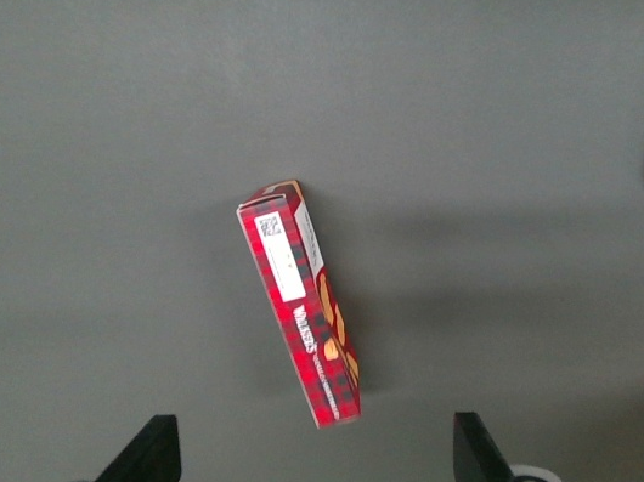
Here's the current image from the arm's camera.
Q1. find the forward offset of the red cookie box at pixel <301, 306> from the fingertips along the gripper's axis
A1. 24 cm

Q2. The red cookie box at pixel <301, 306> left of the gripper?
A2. Yes

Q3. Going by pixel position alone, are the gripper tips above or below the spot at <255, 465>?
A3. Above

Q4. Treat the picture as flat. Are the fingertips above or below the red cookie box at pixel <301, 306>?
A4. Below

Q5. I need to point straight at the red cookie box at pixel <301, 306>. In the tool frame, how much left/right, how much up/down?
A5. 3 cm to the left, 2 cm down

